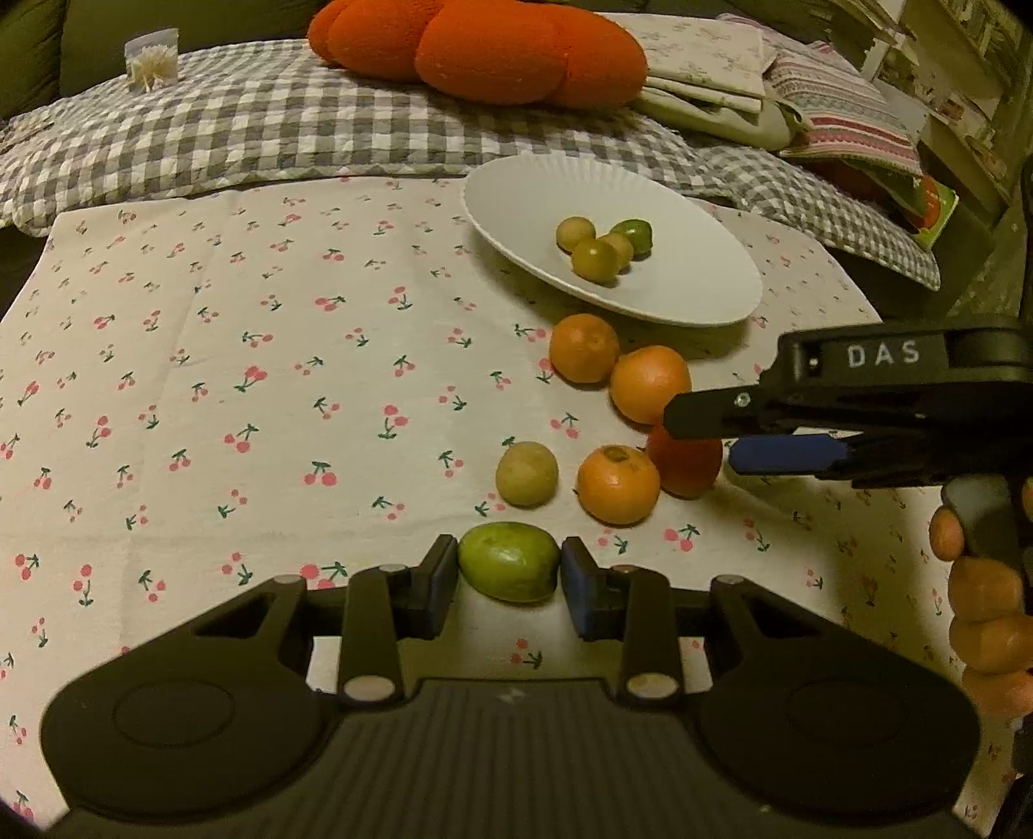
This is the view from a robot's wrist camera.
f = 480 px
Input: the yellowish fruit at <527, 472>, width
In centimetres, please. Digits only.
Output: 2.6
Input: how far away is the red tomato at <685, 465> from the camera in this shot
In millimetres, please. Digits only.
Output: 203
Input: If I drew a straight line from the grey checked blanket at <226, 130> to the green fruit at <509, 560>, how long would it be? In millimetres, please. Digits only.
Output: 400
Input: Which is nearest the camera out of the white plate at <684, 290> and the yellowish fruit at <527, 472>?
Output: yellowish fruit
